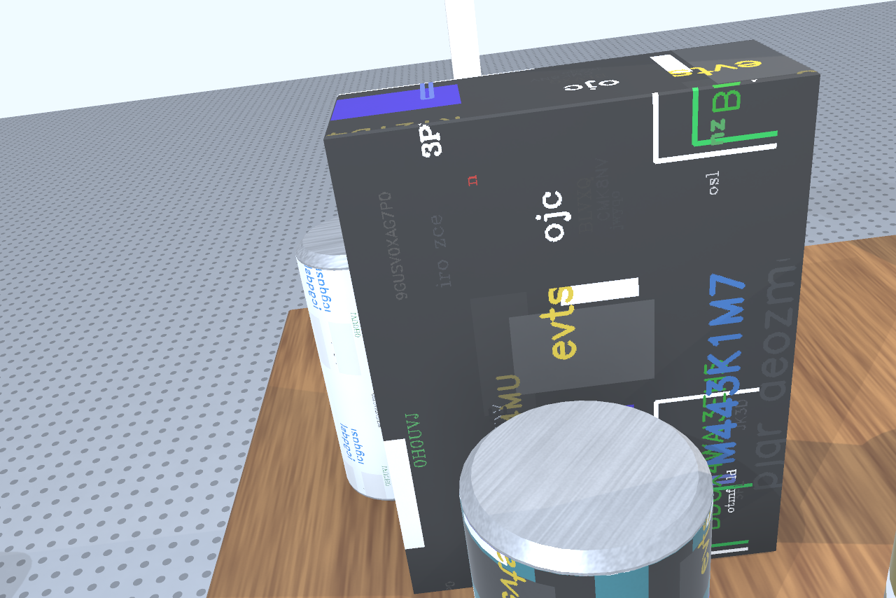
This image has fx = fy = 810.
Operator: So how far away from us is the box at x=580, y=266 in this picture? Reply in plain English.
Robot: Close to 27.6 cm.
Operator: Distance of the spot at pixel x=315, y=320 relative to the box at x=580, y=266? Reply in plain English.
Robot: I'd say 13.4 cm.
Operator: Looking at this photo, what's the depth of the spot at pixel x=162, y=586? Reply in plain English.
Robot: 136.3 cm, roughly.
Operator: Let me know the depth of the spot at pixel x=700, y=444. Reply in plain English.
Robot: About 31.4 cm from the camera.
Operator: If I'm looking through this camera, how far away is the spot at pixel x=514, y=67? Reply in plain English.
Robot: Roughly 433.7 cm from the viewpoint.
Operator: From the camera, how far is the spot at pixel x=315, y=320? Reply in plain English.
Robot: 35.9 cm, roughly.
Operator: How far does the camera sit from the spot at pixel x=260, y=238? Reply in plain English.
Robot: Roughly 266.1 cm.
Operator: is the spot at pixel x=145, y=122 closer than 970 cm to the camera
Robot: yes
